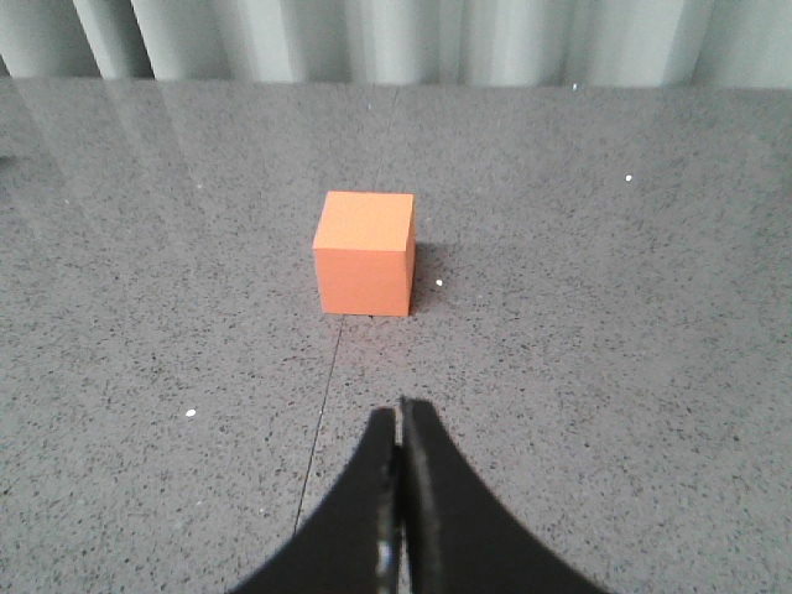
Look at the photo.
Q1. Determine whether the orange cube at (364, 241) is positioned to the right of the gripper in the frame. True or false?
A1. false

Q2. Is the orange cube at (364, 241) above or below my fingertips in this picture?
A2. above

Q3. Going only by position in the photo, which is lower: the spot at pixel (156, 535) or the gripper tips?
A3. the spot at pixel (156, 535)

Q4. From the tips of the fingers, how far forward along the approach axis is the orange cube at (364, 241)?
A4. about 11 inches

